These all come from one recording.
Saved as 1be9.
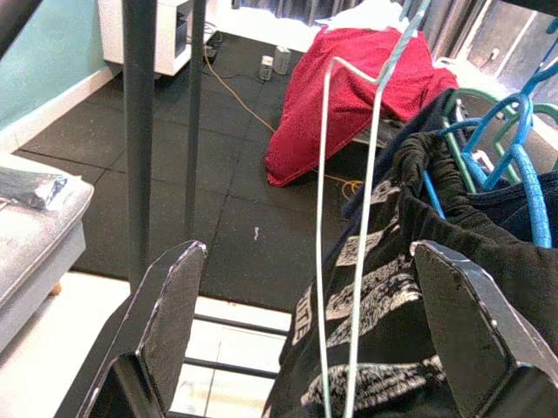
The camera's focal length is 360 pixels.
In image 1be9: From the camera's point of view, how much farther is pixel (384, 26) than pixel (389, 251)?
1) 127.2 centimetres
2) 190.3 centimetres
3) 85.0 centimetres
1) 127.2 centimetres
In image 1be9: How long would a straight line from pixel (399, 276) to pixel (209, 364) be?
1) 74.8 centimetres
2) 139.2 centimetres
1) 74.8 centimetres
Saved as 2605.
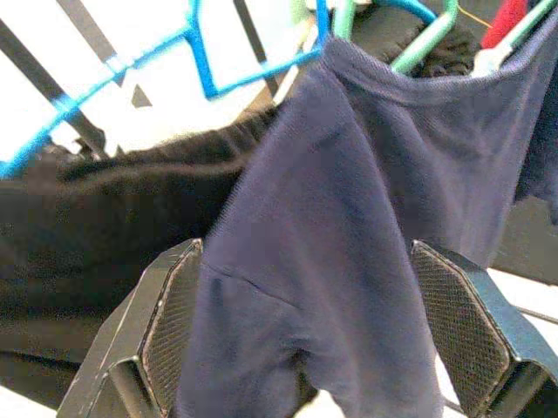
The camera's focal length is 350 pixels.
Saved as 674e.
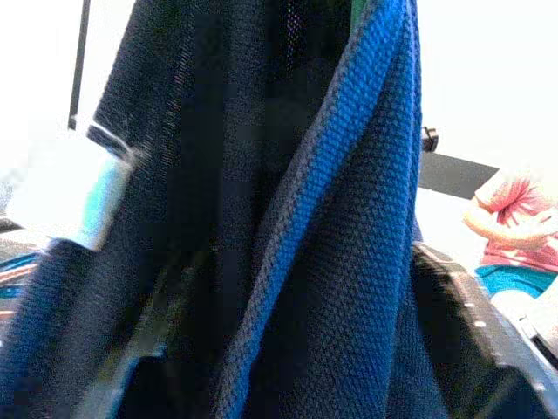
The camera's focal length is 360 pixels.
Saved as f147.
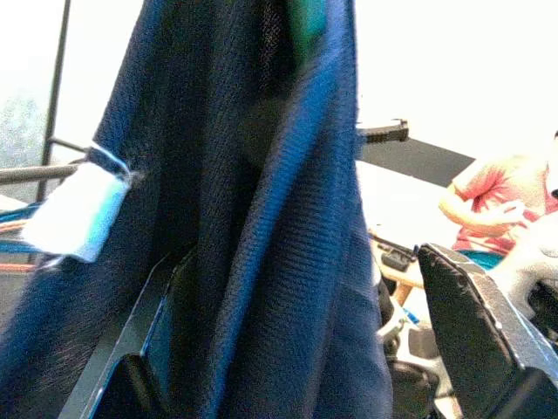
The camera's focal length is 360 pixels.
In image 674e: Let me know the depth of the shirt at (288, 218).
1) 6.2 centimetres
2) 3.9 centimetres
1) 6.2 centimetres
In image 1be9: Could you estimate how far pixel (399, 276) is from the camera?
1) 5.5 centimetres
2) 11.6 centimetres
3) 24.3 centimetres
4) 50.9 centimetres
3) 24.3 centimetres
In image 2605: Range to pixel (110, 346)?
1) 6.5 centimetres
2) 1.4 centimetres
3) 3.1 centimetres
1) 6.5 centimetres
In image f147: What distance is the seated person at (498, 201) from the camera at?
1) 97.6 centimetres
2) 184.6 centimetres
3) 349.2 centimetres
1) 97.6 centimetres
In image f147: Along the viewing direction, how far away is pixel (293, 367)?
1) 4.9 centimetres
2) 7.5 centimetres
2) 7.5 centimetres
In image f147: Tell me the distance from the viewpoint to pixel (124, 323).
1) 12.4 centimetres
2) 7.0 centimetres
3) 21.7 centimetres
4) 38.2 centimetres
2) 7.0 centimetres
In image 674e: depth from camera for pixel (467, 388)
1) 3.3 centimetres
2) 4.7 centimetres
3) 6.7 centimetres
3) 6.7 centimetres
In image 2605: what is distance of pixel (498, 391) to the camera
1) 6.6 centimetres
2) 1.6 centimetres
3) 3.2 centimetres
1) 6.6 centimetres
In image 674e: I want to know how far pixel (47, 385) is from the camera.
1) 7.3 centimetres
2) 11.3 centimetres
1) 7.3 centimetres
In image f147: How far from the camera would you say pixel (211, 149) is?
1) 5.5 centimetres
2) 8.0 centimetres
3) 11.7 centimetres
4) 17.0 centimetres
2) 8.0 centimetres
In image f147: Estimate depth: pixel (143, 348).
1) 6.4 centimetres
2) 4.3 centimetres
1) 6.4 centimetres
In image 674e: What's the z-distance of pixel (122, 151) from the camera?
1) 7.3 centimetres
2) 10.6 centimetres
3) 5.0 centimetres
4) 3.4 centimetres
1) 7.3 centimetres
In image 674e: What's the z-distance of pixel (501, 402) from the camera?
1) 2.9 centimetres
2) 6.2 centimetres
2) 6.2 centimetres
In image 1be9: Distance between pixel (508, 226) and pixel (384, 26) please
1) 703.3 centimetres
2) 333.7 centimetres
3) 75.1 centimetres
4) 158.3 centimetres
4) 158.3 centimetres
